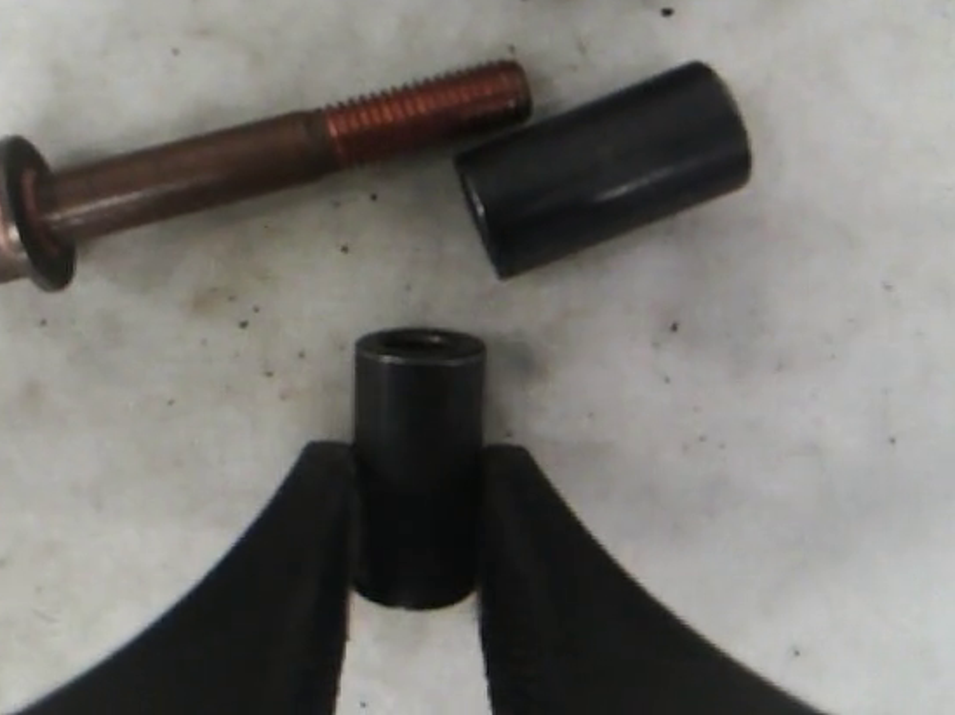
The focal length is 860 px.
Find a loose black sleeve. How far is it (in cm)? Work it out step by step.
Location: (607, 169)
Opposite edges: (473, 220), (740, 115)
Size in pixels = sqrt((740 - 473)**2 + (220 - 115)**2) = 287 px
Actual size ~ 3.4 cm
Depth = focal length * actual size / size in pixels = 860 * 3.4 / 287 = 10.2 cm
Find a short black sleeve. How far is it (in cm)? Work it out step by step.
Location: (420, 381)
Opposite edges: (411, 607), (421, 327)
Size in pixels = sqrt((421 - 411)**2 + (607 - 327)**2) = 280 px
Actual size ~ 3.5 cm
Depth = focal length * actual size / size in pixels = 860 * 3.5 / 280 = 10.8 cm
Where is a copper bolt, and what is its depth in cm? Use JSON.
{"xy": [233, 173], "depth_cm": 11.0}
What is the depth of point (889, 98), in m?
0.119
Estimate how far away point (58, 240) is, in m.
0.111
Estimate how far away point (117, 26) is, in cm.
11.7
